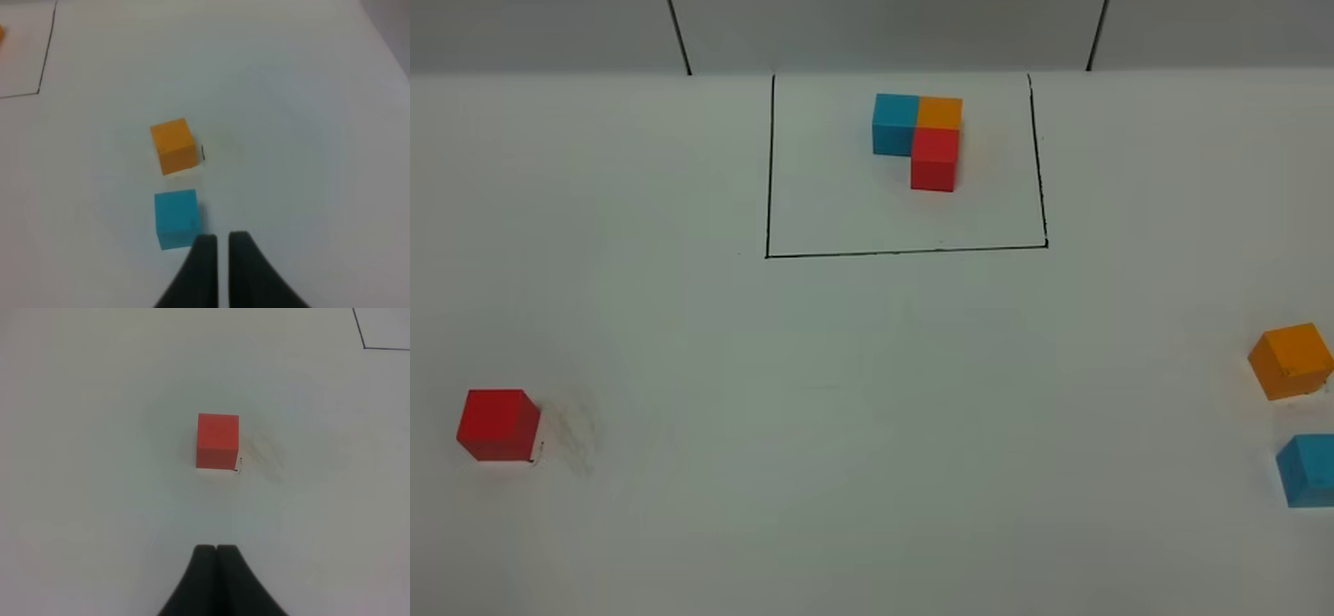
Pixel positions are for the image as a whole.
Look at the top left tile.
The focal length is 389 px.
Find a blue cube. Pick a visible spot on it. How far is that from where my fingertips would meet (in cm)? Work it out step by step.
Where the fingertips would meet: at (214, 251), depth ≈ 12.0 cm
Blue cube: at (177, 218), depth ≈ 35.2 cm
Forward = object depth - fingertip depth = 35.2 - 12.0 = 23.2 cm
Right of the fingertips ≈ -2.8 cm
Down from the fingertips ≈ 2.7 cm
Straight-line distance = √(forward² + right² + down²) = √(23.2² + (-2.8)² + 2.7²) = 23.5 cm
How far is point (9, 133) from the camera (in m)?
0.47
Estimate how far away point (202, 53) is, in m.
0.55
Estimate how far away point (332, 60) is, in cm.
53.8
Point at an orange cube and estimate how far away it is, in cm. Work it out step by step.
Pixel: (174, 145)
Opposite edges: (168, 121), (182, 169)
Apparent size = √((182 - 168)² + (169 - 121)²) = 50 px
Actual size ≈ 5.4 cm
Depth = focal length · actual size / apparent size = 389 · 5.4 / 50 = 42.0 cm
